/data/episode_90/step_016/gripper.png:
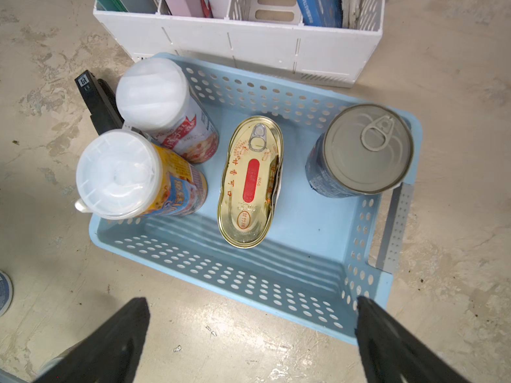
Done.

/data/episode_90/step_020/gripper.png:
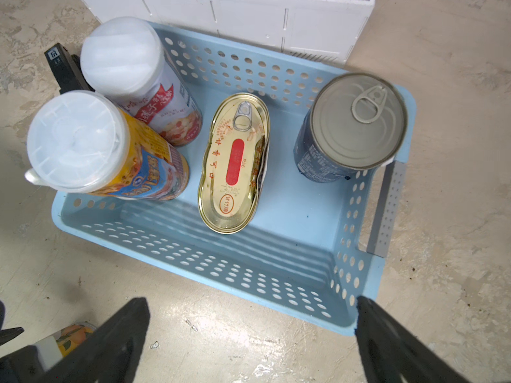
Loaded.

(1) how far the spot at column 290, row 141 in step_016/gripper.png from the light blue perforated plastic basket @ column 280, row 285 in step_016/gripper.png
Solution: 17.9 cm
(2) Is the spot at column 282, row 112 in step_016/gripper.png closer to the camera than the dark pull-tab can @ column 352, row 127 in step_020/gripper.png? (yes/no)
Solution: no
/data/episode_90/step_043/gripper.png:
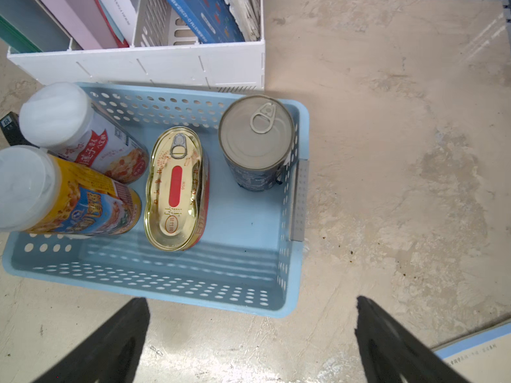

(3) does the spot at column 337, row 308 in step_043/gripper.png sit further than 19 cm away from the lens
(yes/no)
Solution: yes
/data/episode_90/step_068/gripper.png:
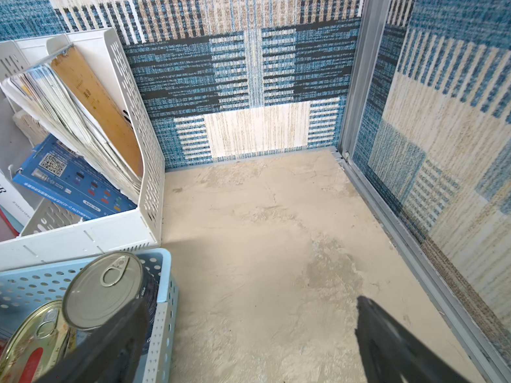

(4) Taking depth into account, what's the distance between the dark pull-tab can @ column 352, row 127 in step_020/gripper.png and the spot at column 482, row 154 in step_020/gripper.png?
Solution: 22.8 cm
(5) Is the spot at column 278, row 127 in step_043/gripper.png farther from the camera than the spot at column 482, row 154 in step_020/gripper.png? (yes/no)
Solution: no
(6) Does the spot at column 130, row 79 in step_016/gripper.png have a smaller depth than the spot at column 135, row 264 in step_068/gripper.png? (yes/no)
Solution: yes
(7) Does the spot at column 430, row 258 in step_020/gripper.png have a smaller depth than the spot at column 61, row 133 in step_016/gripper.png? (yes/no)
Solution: yes
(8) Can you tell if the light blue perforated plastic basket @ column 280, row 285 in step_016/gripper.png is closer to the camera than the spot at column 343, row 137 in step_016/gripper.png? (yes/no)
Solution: no
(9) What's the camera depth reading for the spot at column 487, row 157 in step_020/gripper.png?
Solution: 27.8 cm
